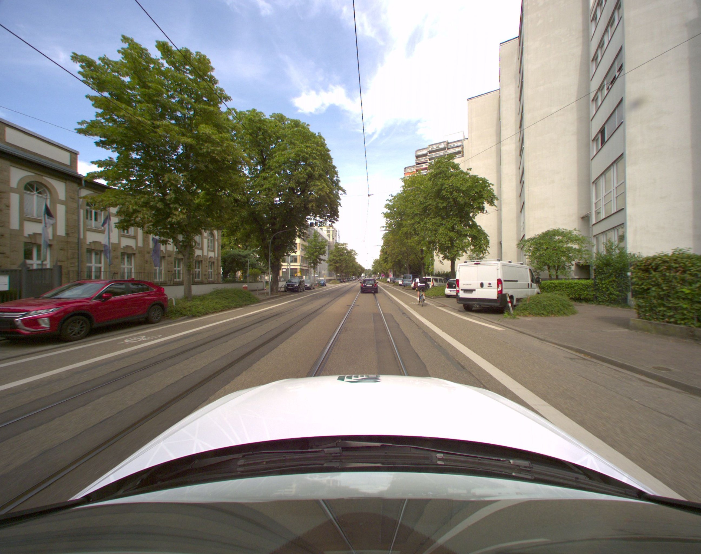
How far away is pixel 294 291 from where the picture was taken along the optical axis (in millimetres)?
31655

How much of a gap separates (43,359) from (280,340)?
4631 millimetres

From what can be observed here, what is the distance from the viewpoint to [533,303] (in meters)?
10.6

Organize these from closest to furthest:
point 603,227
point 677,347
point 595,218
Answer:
point 677,347 → point 603,227 → point 595,218

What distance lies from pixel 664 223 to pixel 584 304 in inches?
204

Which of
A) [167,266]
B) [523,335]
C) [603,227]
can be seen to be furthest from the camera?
[167,266]

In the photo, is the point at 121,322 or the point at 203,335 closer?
the point at 203,335

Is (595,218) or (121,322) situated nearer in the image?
(121,322)

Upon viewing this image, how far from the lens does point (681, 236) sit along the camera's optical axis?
41.4 feet

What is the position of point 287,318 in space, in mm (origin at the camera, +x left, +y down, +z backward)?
(2569, 1600, -9877)

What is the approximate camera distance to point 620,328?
730 centimetres

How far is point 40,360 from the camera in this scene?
5346 millimetres

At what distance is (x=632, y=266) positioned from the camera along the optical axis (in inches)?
283

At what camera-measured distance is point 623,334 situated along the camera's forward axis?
21.7 feet

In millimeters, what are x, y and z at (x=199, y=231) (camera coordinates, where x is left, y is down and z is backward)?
(8003, -2237, -13515)

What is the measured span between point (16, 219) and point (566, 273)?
32518mm

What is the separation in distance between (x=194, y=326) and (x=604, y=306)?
1803 centimetres

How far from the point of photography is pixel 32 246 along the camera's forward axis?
15.2 metres

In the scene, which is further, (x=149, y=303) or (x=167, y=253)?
(x=167, y=253)

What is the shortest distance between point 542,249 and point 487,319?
446 inches

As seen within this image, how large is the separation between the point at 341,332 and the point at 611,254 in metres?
14.5

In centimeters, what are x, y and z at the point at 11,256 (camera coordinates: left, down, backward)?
(1808, -98, -1378)

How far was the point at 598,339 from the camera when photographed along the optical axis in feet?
20.0
